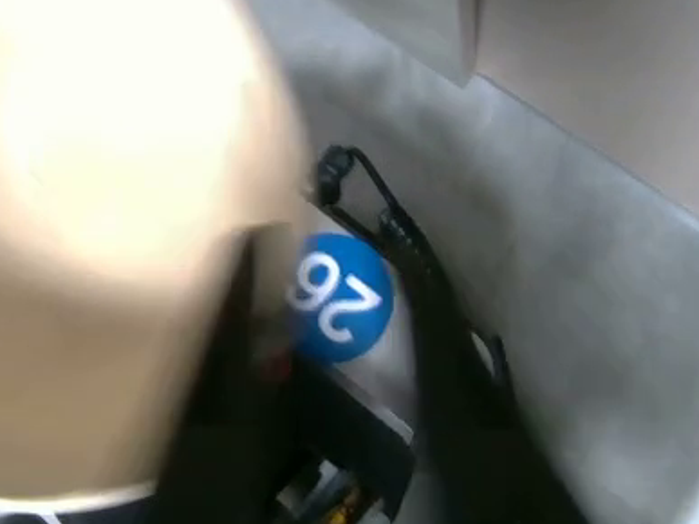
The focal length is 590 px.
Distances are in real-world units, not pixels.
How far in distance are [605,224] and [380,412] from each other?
32.5 centimetres

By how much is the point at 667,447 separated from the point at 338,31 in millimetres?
561

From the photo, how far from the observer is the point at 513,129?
644 mm

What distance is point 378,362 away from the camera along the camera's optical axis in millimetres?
456

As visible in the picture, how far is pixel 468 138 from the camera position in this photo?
2.152 feet

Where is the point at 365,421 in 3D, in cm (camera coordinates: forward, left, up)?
(46.5, -1.2, -12.4)

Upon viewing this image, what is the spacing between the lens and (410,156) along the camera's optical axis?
672mm

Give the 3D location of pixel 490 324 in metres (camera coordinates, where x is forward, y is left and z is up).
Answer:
(0.660, -0.150, -0.067)

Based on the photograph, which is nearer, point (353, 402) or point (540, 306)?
point (353, 402)

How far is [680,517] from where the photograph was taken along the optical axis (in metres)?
0.622

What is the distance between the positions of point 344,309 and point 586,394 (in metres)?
0.319

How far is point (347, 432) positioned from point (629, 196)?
0.373 m

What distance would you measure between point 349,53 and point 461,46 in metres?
0.265

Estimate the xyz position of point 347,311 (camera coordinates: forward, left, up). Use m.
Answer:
(0.460, 0.002, -0.038)

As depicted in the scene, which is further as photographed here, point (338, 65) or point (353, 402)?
point (338, 65)

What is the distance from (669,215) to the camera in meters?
0.613

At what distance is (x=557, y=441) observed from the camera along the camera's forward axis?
65.0 centimetres

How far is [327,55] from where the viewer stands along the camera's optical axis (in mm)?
694

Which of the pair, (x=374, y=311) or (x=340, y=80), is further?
(x=340, y=80)

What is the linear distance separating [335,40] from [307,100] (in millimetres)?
74

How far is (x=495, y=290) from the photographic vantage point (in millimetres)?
654
